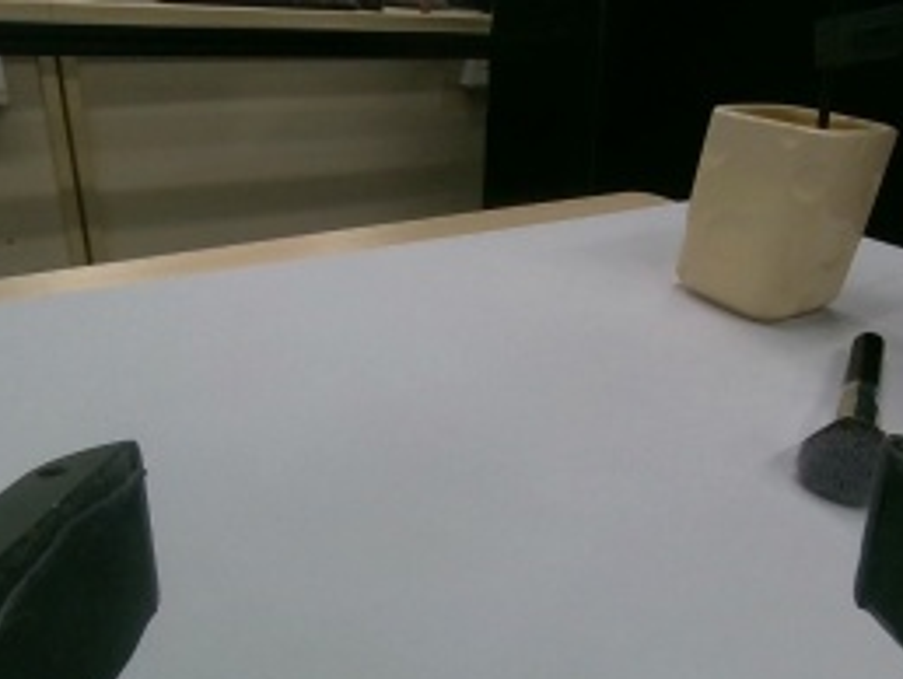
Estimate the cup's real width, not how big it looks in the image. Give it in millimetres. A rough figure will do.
96 millimeters.
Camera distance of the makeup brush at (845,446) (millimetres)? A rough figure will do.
289 millimeters.
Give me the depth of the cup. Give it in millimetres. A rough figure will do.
404 millimeters.
